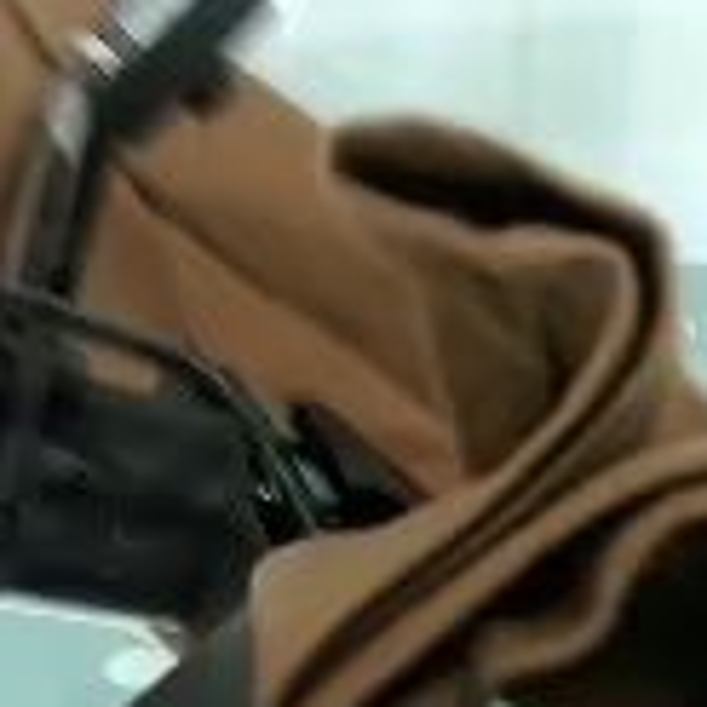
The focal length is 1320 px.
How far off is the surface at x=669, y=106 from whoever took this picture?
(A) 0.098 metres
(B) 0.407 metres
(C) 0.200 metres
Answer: (B) 0.407 metres
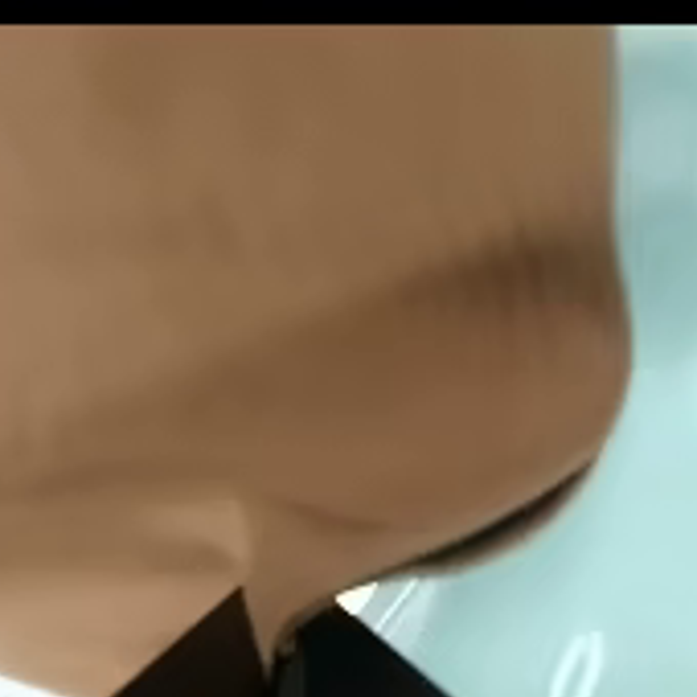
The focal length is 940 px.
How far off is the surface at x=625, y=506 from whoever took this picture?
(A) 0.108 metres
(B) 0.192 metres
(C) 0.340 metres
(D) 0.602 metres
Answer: (B) 0.192 metres
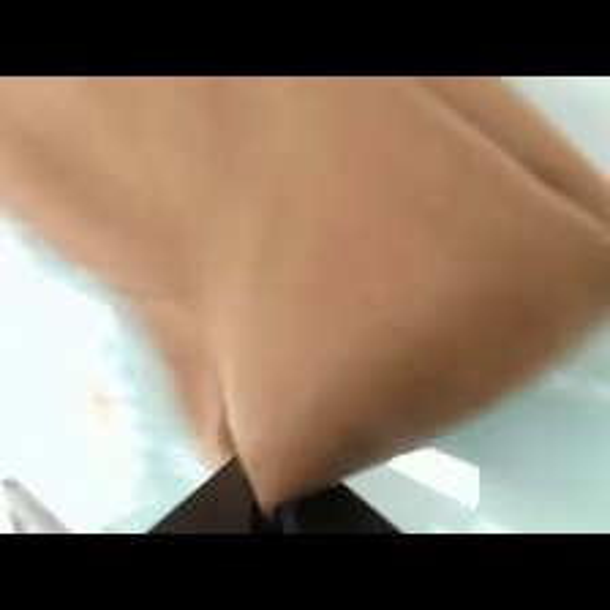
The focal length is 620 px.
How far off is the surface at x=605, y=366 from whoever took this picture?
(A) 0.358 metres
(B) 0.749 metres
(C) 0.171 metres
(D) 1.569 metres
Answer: (C) 0.171 metres
